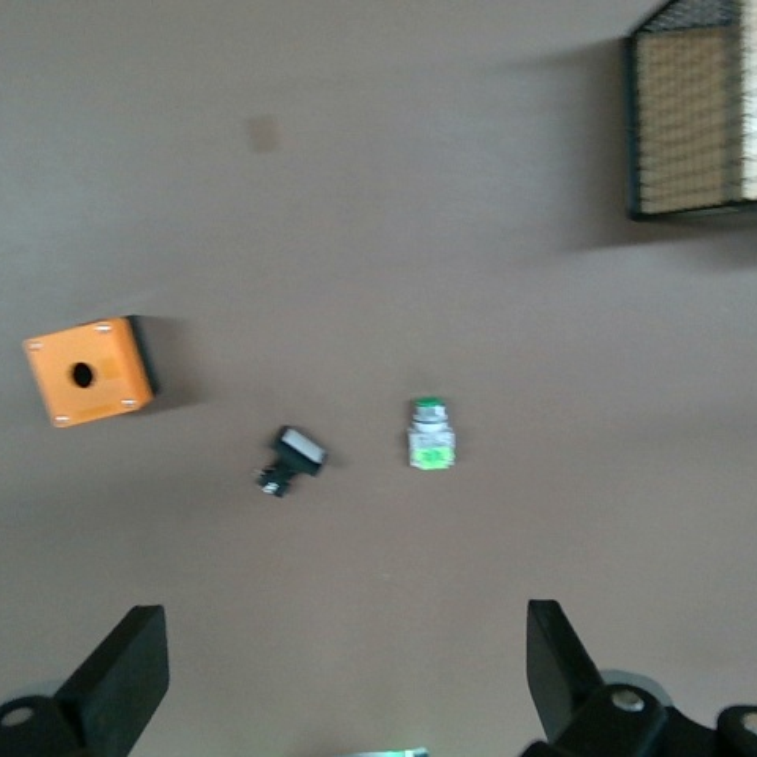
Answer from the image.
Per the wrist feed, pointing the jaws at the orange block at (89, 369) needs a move up.
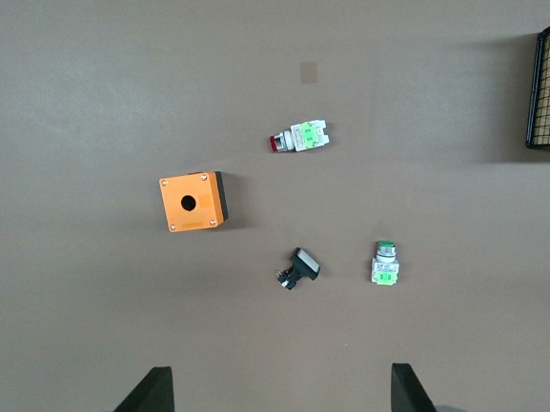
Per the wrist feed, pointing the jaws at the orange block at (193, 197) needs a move up.
